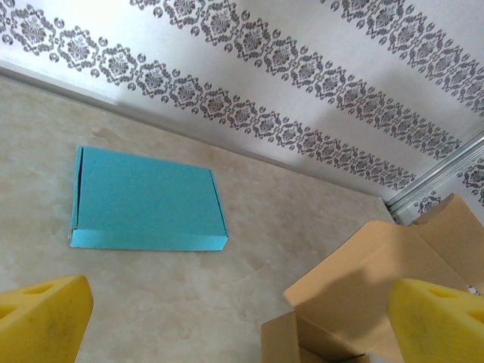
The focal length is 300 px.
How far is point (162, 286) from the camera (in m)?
0.359
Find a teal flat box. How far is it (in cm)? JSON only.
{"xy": [144, 198], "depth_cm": 39.0}
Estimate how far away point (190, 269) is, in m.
0.392
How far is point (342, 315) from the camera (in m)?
0.315
